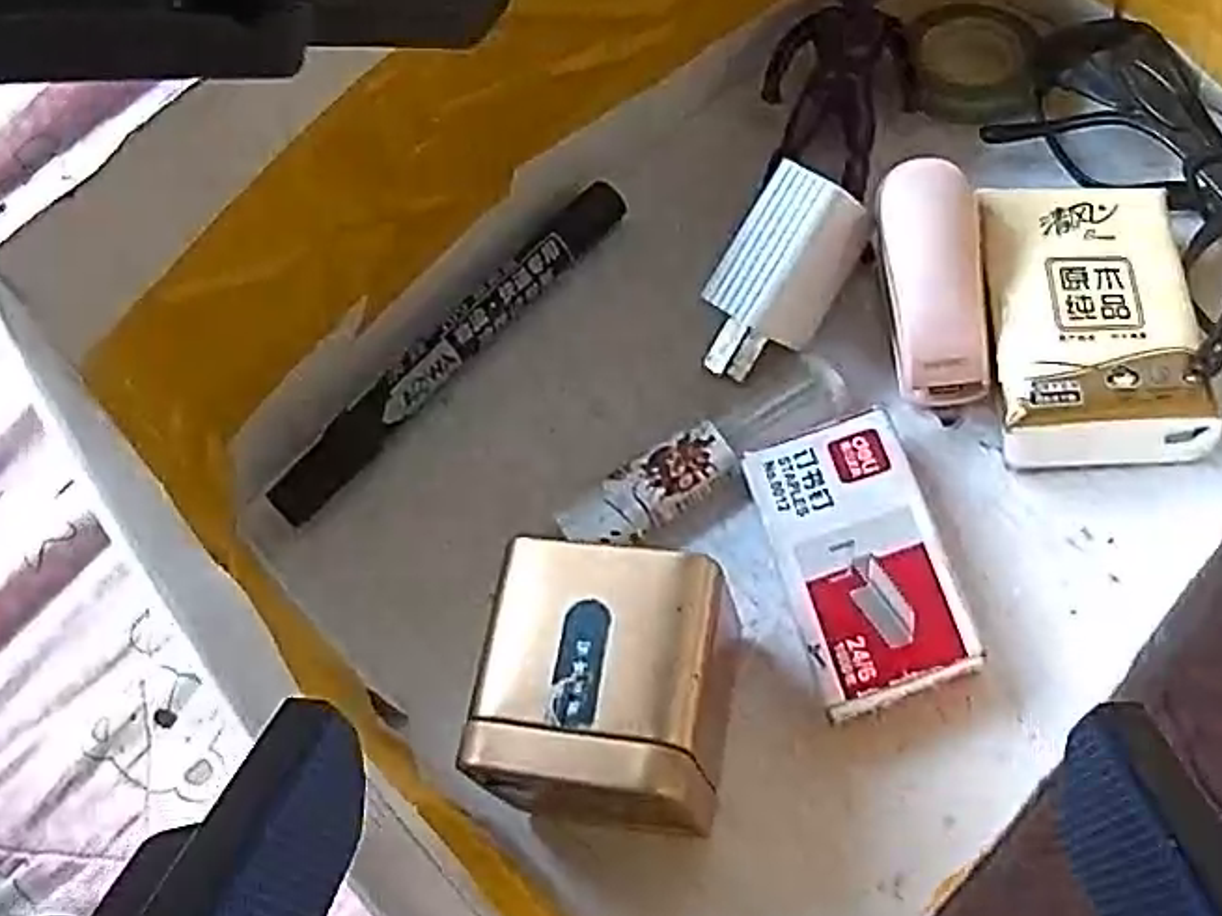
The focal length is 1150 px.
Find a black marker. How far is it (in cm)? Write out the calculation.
Location: (452, 360)
Opposite edges: (279, 511), (614, 187)
Size in pixels = √((614 - 279)² + (511 - 187)²) = 466 px
Physical size ≈ 13.4 cm
Distance = focal length · physical size / size in pixels = 1150 · 13.4 / 466 = 33.1 cm
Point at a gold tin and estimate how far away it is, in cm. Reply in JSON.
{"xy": [601, 678], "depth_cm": 22.3}
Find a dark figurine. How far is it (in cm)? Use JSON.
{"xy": [844, 71], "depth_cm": 34.5}
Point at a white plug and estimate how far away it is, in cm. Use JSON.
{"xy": [788, 258], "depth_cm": 28.3}
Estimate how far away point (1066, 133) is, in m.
0.331
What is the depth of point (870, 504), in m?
0.266
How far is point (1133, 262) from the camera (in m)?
0.277
